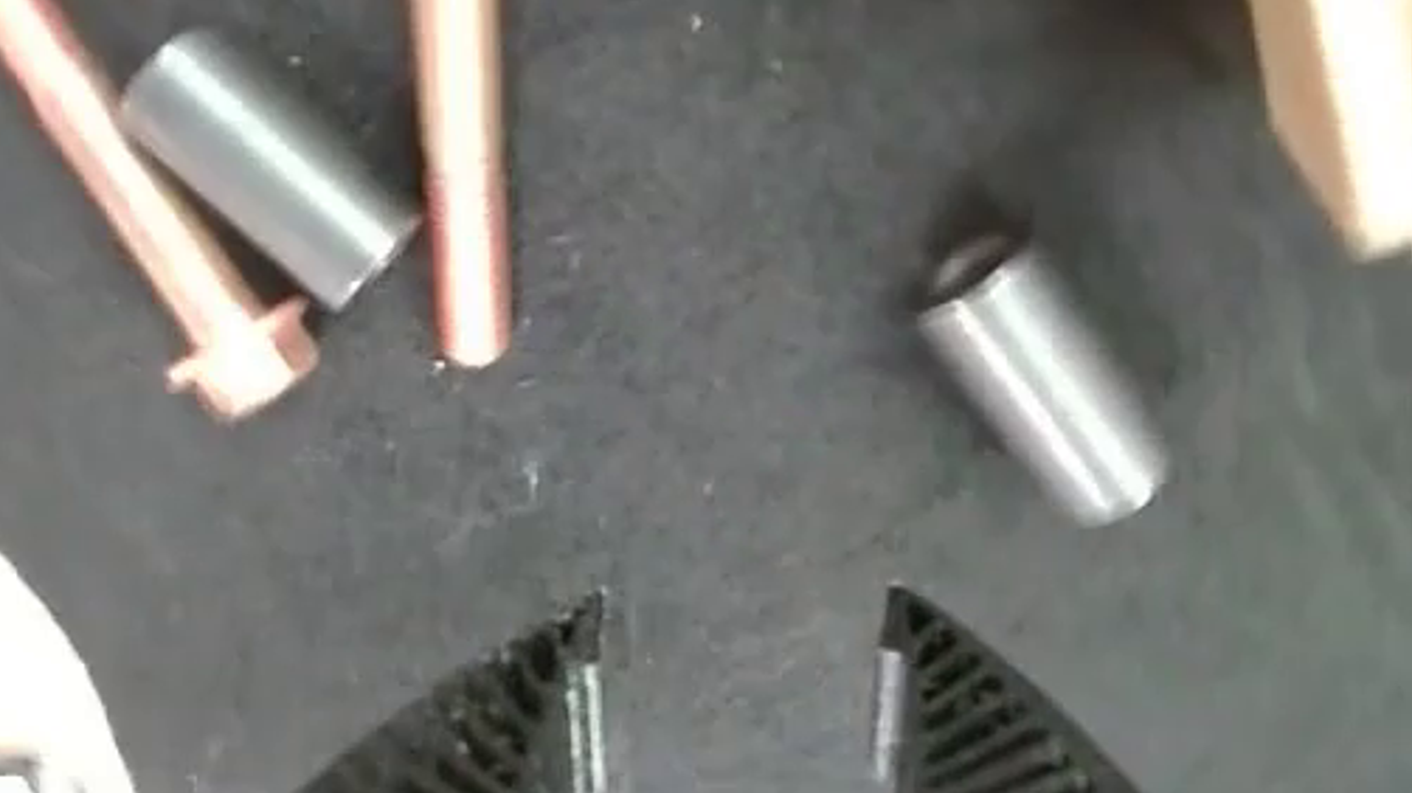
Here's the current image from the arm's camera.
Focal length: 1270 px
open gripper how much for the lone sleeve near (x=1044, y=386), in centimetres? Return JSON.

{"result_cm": 1.9}

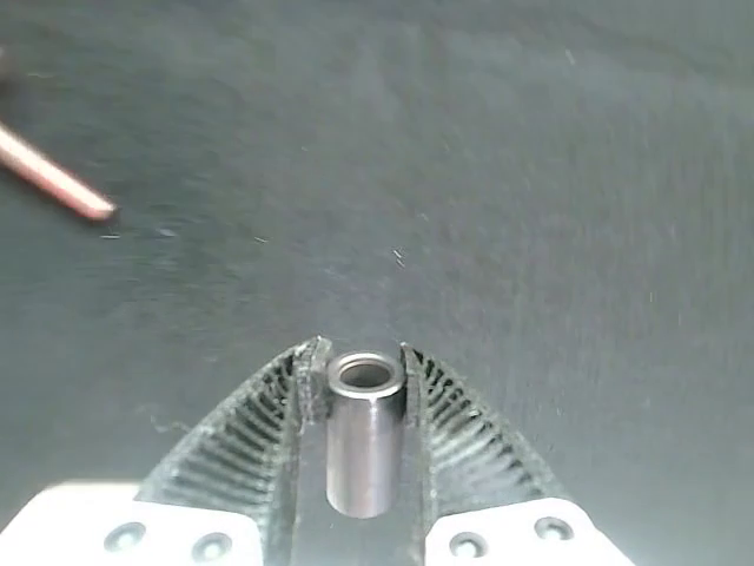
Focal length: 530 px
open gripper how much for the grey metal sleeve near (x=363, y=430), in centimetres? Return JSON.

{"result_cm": 1.7}

